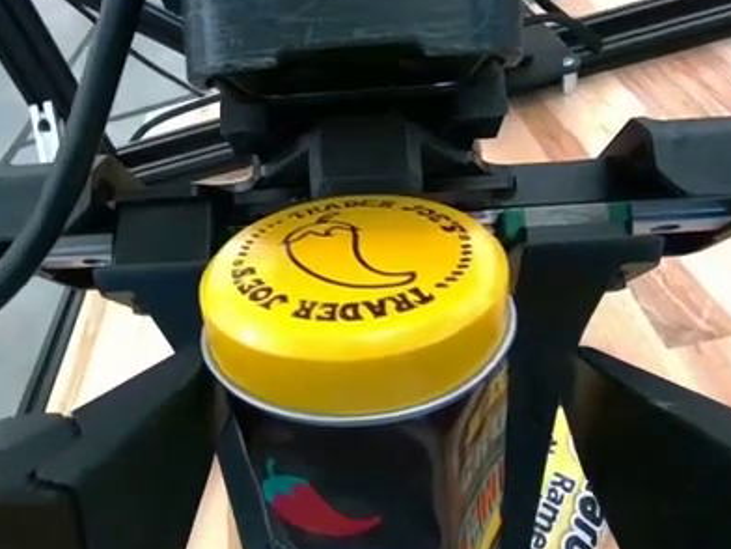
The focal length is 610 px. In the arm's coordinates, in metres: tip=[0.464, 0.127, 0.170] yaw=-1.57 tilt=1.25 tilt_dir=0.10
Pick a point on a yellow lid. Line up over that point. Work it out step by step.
Yellow lid: pixel (355, 279)
Where the gripper would land: (398, 368)
Offset right in the image ≈ -0.001 m
Offset up in the image ≈ -0.006 m (as if seen from straight overhead; perspective puts the point's pixel above the landing spot)
Image right, in the arm's axes = (cos(yaw), sin(yaw)) = (cos(-1.57), sin(-1.57)) = (0.001, -1.000)
Image up, in the arm's axes = (-sin(yaw), cos(yaw)) = (1.000, 0.001)
Move = offset right × image right + offset up × image up = -0.001 × (0.001, -1.000) + (-0.006) × (1.000, 0.001) = (-0.006, 0.001) m
Target = tip + move = (0.464, 0.127) + (-0.006, 0.001) = (0.458, 0.128) m
Length of the move = √((-0.006)² + 0.001²) = 0.006 m
Lined up already (within 0.02 m)? 0.006 < 0.02, so yes
